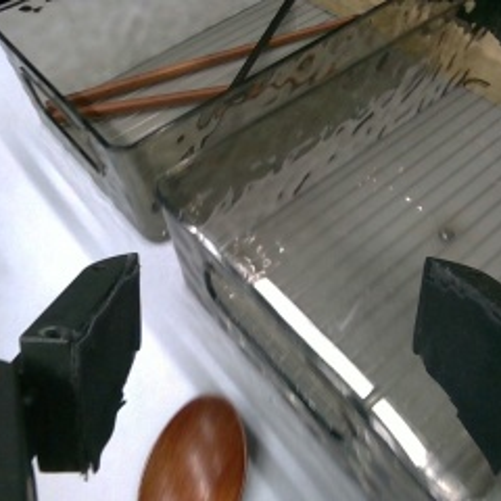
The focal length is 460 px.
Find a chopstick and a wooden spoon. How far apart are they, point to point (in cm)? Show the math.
Chopstick: pixel (117, 88), depth ≈ 32.7 cm
Wooden spoon: pixel (195, 468), depth ≈ 18.0 cm
Gap across the image ≈ 21.5 cm
Depth gap = 32.7 - 18.0 = 14.7 cm
Total distance = √(gap across the image² + depth gap²) = √(21.5² + 14.7²) = 26.0 cm
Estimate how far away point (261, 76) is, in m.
0.219
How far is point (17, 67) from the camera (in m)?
0.266
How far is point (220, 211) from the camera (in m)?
0.233
